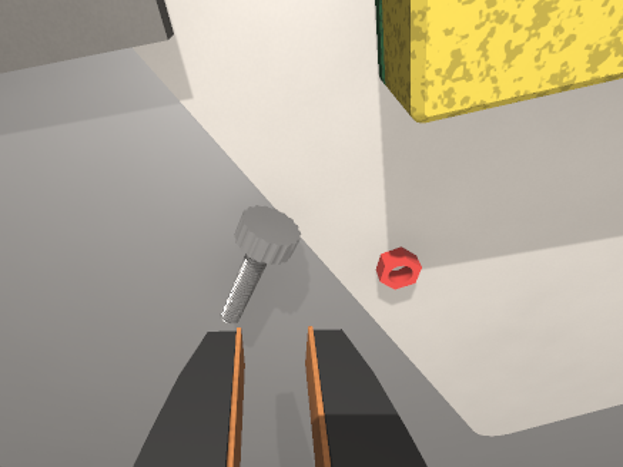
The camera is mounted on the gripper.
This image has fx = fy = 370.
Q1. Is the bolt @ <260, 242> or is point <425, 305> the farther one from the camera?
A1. point <425, 305>

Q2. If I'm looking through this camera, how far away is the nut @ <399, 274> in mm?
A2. 139

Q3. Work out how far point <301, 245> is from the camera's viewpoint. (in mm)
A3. 130

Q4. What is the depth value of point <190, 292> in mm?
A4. 139

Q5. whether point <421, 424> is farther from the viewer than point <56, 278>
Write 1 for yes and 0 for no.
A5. 1

